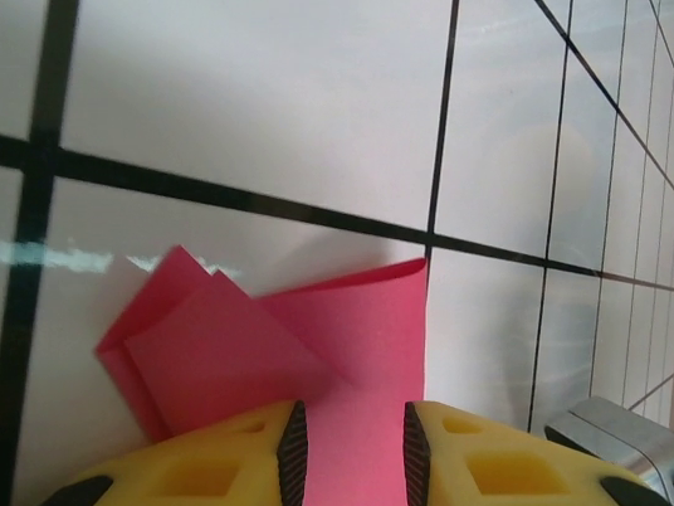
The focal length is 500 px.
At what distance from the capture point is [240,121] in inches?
3.50

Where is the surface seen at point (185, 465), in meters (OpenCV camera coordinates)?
(-0.022, 0.030, 0.072)

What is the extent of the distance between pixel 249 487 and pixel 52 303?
36 mm

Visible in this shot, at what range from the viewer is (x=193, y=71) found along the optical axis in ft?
0.266

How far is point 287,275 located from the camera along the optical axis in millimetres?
101

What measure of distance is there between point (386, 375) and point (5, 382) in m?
0.075

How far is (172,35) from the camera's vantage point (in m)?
0.078

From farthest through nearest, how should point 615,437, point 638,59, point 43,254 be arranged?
point 638,59 → point 615,437 → point 43,254

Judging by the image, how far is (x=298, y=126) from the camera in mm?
99

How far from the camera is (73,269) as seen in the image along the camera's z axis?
7.0 cm

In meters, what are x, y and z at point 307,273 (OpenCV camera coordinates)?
(-0.006, 0.004, 0.105)

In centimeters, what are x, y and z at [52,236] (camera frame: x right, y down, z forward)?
(-3.8, -0.2, 6.7)

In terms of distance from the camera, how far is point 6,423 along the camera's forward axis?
6.5 cm

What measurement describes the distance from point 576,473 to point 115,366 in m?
0.066

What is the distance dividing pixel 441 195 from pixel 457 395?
0.065 m

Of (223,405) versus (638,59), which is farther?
(638,59)

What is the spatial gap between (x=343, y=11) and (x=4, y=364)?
90mm

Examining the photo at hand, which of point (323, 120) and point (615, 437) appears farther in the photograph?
point (615, 437)

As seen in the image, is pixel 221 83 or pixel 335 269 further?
pixel 335 269

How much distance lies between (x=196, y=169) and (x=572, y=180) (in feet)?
0.679

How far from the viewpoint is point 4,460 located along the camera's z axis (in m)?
0.065

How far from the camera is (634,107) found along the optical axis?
0.327 meters

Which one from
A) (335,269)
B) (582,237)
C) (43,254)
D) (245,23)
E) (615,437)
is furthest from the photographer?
(582,237)
